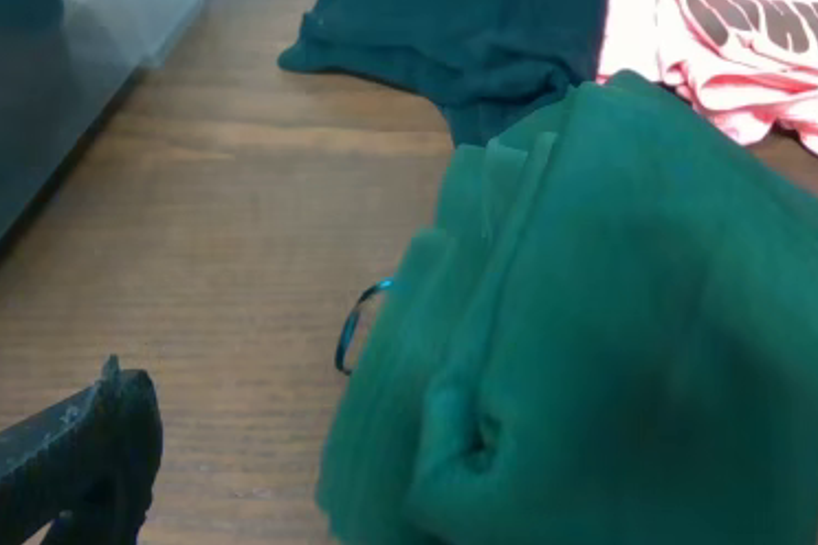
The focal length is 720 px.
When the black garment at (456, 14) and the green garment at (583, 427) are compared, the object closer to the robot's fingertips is the green garment.
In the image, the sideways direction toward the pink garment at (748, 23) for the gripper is right.
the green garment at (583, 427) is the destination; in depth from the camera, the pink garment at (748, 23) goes closer
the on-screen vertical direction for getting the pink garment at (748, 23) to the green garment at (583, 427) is down
